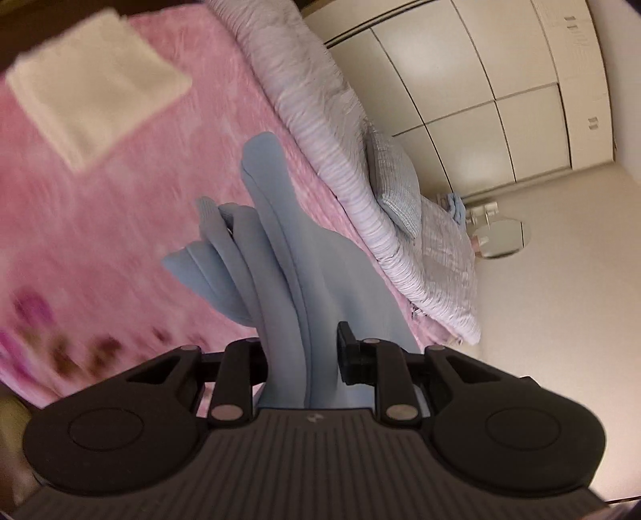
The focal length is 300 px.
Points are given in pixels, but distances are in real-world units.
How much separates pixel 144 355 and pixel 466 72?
2.263 meters

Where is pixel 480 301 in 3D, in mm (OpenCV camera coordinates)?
(1154, 308, 1821)

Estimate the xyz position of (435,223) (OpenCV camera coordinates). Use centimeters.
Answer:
(67.8, -18.1, 155.5)

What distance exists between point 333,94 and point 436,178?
1.666 metres

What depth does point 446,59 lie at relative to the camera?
1551mm

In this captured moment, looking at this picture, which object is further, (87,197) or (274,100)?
(274,100)

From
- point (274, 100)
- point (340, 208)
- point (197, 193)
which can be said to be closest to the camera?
point (197, 193)

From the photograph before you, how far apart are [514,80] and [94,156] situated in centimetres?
236.1

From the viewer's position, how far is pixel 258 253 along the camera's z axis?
129 millimetres

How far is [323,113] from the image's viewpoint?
2.627 ft

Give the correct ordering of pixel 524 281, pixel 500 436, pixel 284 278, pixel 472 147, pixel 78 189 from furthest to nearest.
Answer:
pixel 472 147 > pixel 524 281 > pixel 78 189 > pixel 284 278 > pixel 500 436

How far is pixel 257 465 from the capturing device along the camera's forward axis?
0.045m

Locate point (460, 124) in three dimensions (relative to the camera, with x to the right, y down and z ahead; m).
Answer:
(1.114, -0.986, 1.900)

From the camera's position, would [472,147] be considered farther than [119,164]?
Yes

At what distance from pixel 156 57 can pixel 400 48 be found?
179.0 cm

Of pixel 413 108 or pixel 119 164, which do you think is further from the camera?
pixel 413 108

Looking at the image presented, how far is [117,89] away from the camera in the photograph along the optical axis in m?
0.318

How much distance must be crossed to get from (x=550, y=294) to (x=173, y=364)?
2171 millimetres

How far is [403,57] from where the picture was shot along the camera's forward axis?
163.1 centimetres

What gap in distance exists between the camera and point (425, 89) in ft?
5.799

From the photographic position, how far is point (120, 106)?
326 millimetres

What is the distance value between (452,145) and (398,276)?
149.3cm

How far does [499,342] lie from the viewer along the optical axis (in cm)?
158.3
